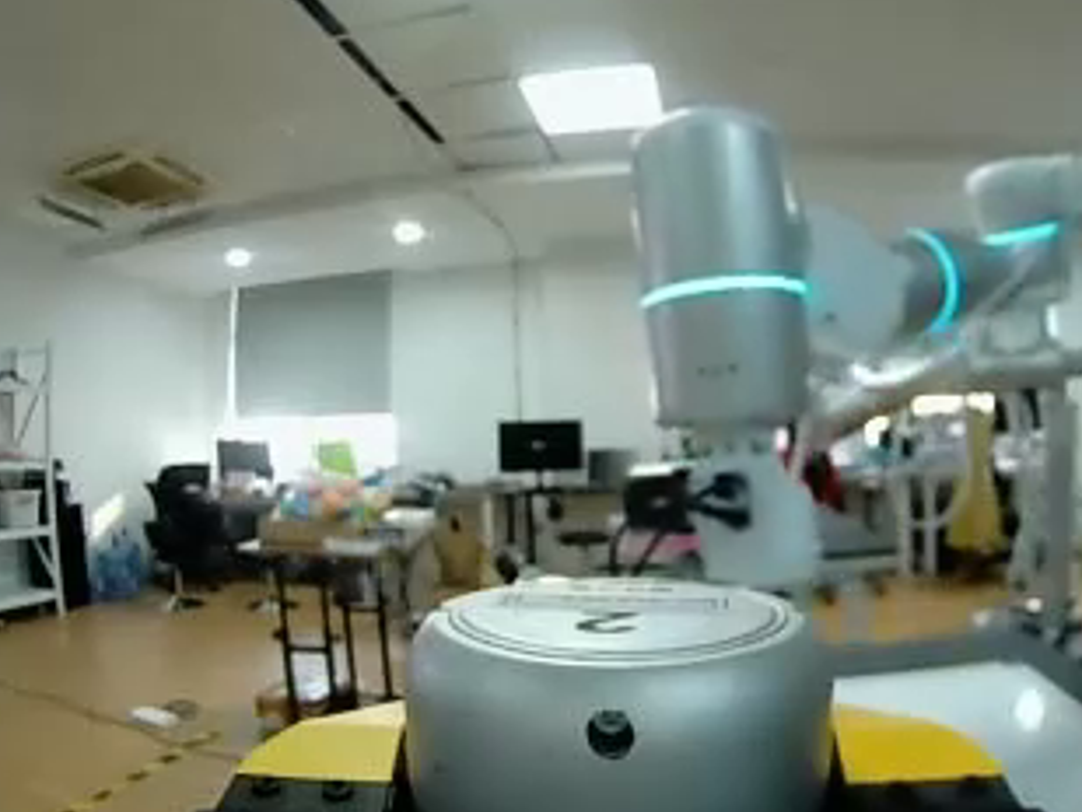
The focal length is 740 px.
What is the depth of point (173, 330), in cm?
512.4
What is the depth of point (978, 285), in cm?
70.3
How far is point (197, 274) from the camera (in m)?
4.970
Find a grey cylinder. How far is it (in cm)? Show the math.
Pixel: (712, 208)
Edge pixels: (640, 272), (805, 263)
Size in the image = √((805 - 640)² + (272 - 263)²) = 165 px
True size ≈ 9.7 cm
Distance = focal length × true size / size in the image = 740 × 9.7 / 165 = 43.5 cm
